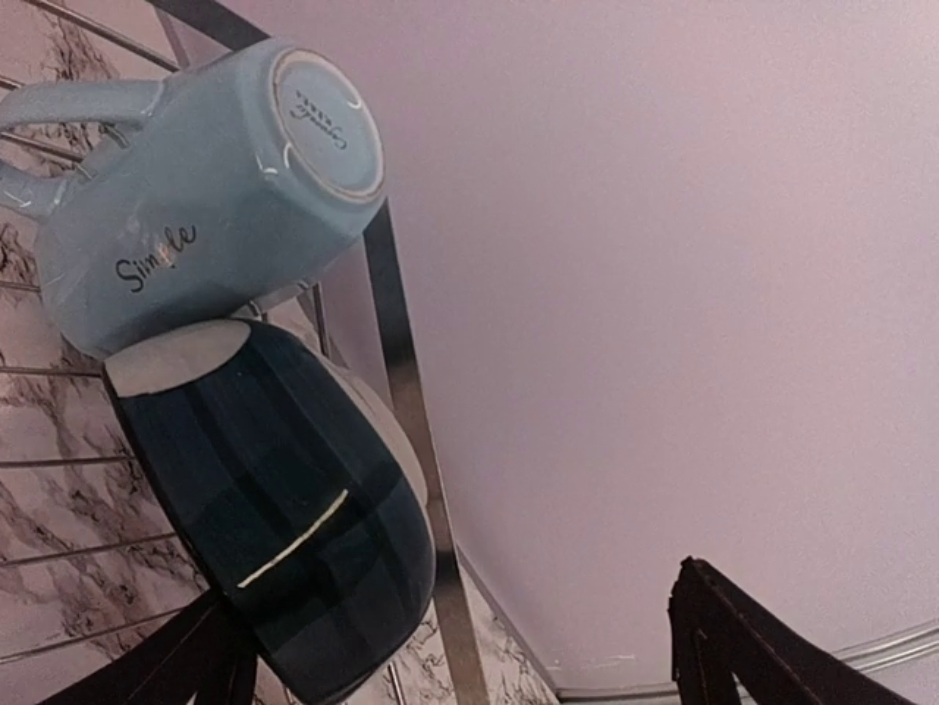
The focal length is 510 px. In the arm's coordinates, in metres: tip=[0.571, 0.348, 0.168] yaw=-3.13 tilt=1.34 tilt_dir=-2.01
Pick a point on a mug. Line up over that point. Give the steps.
Mug: pixel (232, 175)
Where the gripper would land: (124, 591)
Error right in the image ~ -0.065 m (as if seen from straight overhead; perspective puts the point's pixel right of the landing spot)
Error up in the image ~ 0.078 m
Image right, in the arm's axes = (cos(yaw), sin(yaw)) = (cos(-3.13), sin(-3.13)) = (-1.000, -0.012)
Image up, in the arm's axes = (-sin(yaw), cos(yaw)) = (0.012, -1.000)
Move = error right * image right + error up * image up = -0.065 * (-1.000, -0.012) + 0.078 * (0.012, -1.000) = (0.066, -0.077) m
New position = tip + move = (0.571, 0.348) + (0.066, -0.077) = (0.637, 0.271) m
Length of the move = sqrt(0.066**2 + (-0.077)**2) = 0.101 m
Lined up before moving (within 0.02 m)? 0.101 >= 0.02, so no
